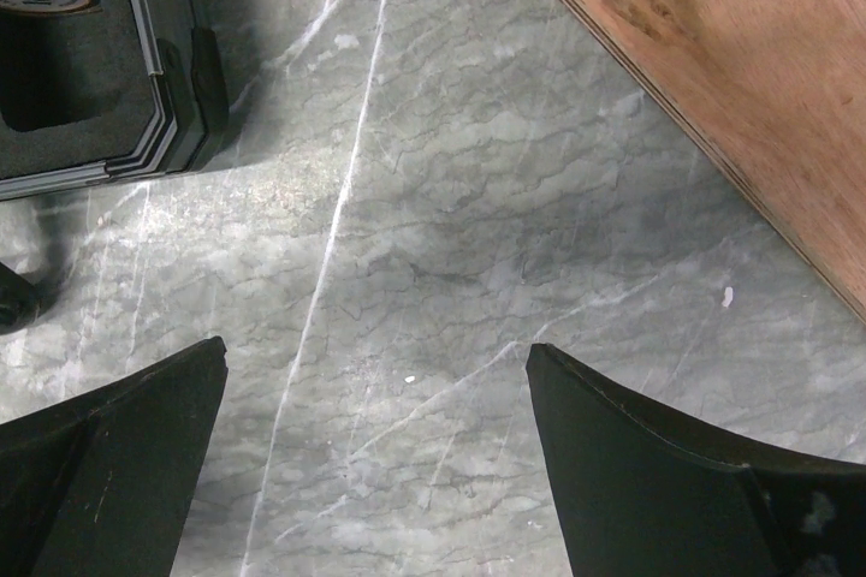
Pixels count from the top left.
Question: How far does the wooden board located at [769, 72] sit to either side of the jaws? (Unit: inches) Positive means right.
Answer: 5.1

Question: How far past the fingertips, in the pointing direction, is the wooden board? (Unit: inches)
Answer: 3.2

